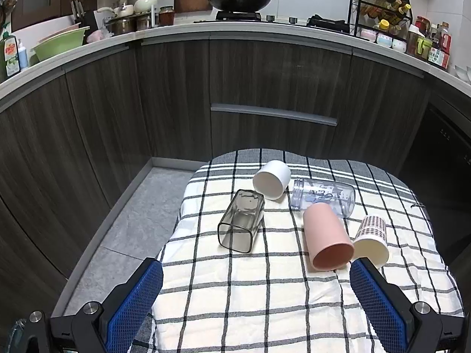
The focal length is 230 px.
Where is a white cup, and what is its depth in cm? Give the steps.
Location: (272, 179)
Edges: (260, 169), (285, 188)
Apparent size = √((285 - 260)² + (188 - 169)²) = 31 px
True size ≈ 6.3 cm
Distance = focal length × true size / apparent size = 230 × 6.3 / 31 = 46.7 cm
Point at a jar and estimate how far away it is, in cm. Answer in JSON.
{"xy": [166, 13], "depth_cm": 101.2}
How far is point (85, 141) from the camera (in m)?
0.687
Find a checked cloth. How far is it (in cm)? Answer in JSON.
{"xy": [255, 338], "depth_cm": 27.2}
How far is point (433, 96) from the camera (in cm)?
71.2
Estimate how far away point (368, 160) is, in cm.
106.8
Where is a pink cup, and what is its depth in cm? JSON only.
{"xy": [322, 240], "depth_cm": 33.4}
